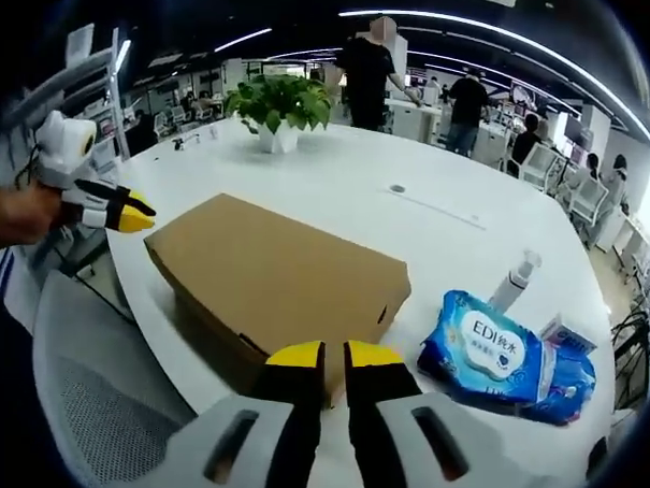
Order pixel (175, 156) and pixel (177, 241) by distance to the camera: which is closest?
pixel (177, 241)
So how far away from us is pixel (201, 189) in this picture in inches?
about 22 in
I want to know how far pixel (315, 139) is from the camera. I need it in inches.
about 35 in
At what distance from the camera does pixel (422, 66) appear in inches?
about 166 in
Estimate the real-world distance between pixel (175, 156) and pixel (422, 66). I need it in inches.
about 251 in
Who's farther from the camera here, pixel (428, 190) or pixel (444, 84)?
pixel (444, 84)
